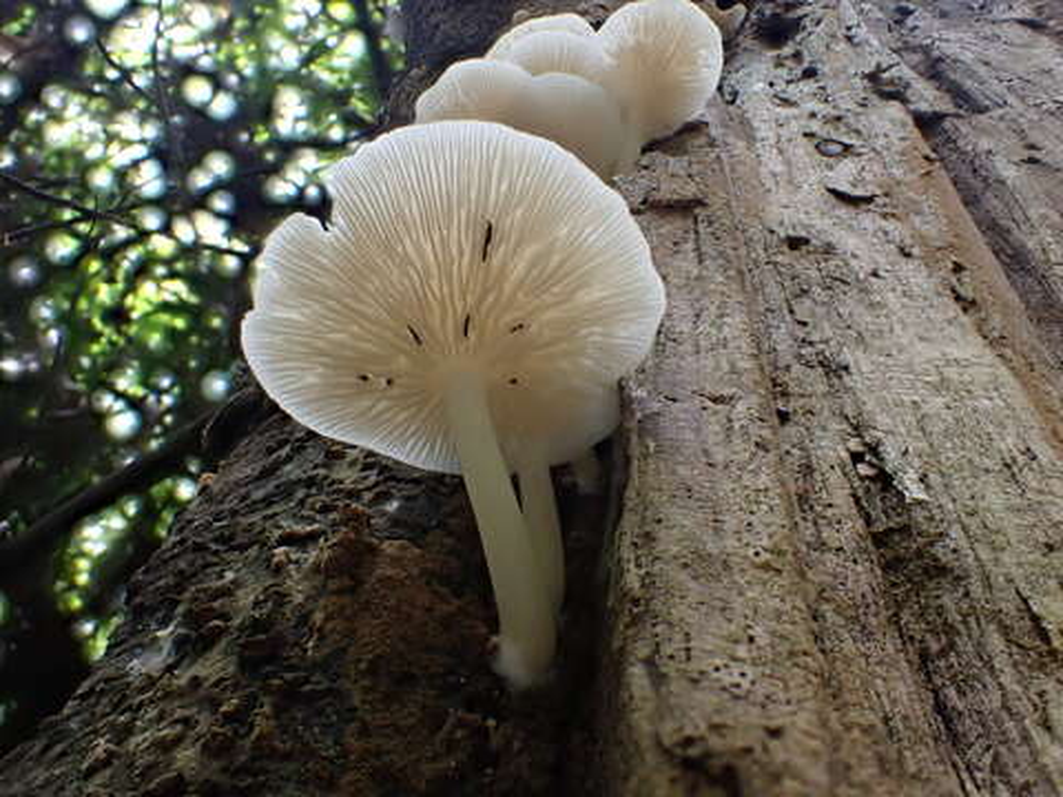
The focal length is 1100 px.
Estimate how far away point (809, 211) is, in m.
0.191
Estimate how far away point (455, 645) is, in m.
0.136
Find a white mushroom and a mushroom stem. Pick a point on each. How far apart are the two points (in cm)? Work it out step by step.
White mushroom: pixel (461, 330), depth ≈ 14.4 cm
Mushroom stem: pixel (501, 534), depth ≈ 13.5 cm
Gap across the image ≈ 2.6 cm
Depth gap = 14.4 - 13.5 = 0.9 cm
Distance = sqrt(gap across the image^2 + depth gap^2) = sqrt(2.6^2 + 0.9^2) = 2.8 cm
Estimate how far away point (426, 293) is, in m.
0.141
